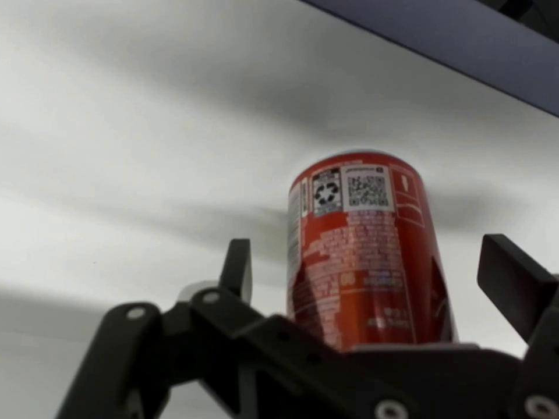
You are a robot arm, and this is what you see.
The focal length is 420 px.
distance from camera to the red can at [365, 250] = 13.9cm
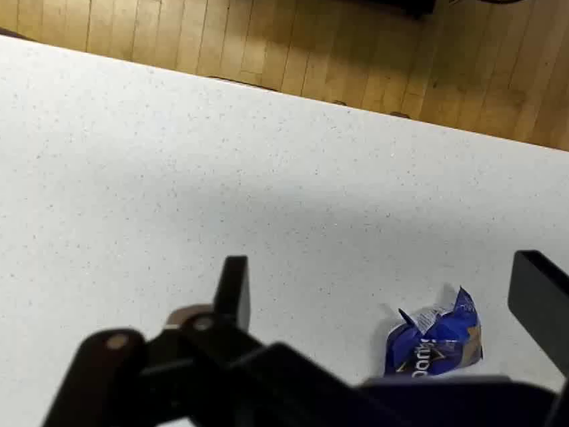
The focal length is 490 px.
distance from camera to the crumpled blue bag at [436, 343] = 53.8cm
